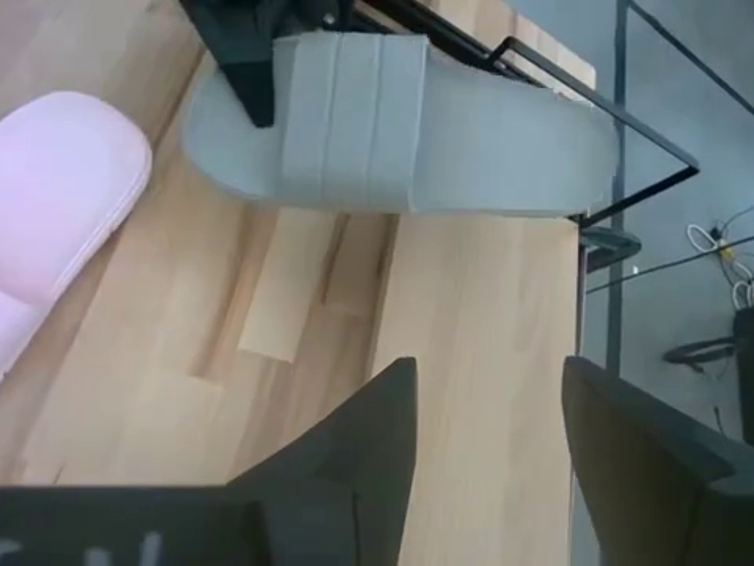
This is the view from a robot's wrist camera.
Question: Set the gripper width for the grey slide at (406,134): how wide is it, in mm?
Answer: 96 millimeters.

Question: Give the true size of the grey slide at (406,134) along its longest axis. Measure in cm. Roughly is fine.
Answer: 26 centimeters.

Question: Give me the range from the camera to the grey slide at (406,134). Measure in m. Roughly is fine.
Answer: 0.28 meters.

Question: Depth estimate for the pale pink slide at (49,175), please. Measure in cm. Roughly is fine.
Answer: 30 centimeters.

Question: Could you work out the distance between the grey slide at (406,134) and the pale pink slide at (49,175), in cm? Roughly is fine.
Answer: 21 centimeters.

